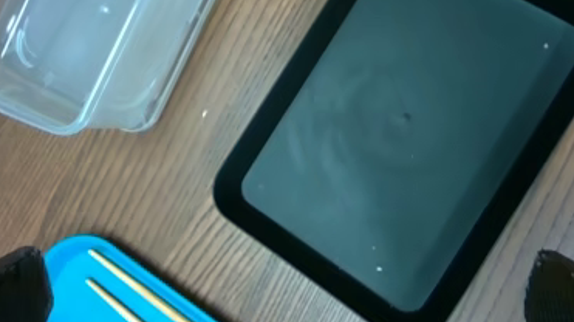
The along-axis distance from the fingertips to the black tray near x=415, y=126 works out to 269 mm.
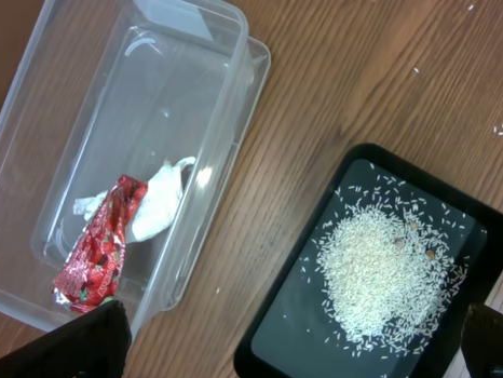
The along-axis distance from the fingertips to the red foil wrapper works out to 209 mm.
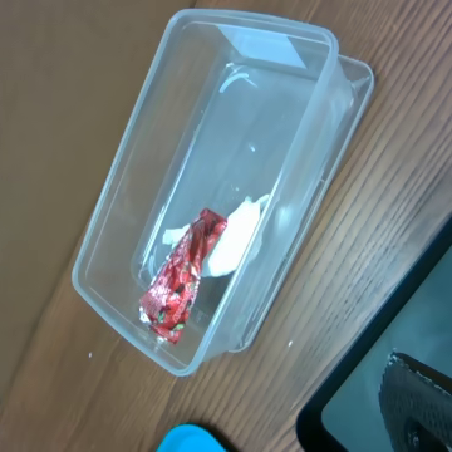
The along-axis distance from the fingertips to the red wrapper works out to 278 mm.
